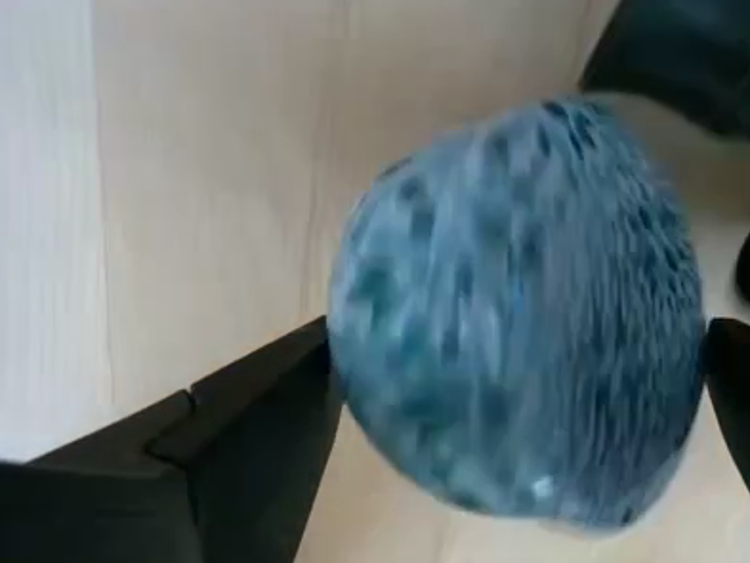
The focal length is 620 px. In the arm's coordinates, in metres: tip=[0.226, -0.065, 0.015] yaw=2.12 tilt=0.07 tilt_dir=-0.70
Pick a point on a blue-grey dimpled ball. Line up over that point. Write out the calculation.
Blue-grey dimpled ball: at (508, 315)
Where the gripper would land: (524, 342)
Gap right in the picture ~ -0.003 m
Gap up in the picture ~ 0.020 m
Picture right, in the arm's axes = (cos(yaw), sin(yaw)) = (cos(2.12), sin(2.12)) = (-0.522, 0.853)
Picture up, in the arm's axes = (-sin(yaw), cos(yaw)) = (-0.853, -0.522)
Move = gap right * picture right + gap up * picture up = -0.003 * (-0.522, 0.853) + 0.020 * (-0.853, -0.522) = (-0.015, -0.013) m
Target = tip + move = (0.226, -0.065) + (-0.015, -0.013) = (0.211, -0.078) m
Distance to move = sqrt((-0.015)**2 + (-0.013)**2) = 0.01985 m
Lined up before the move (within 0.02 m)? 0.01985 < 0.02, so yes
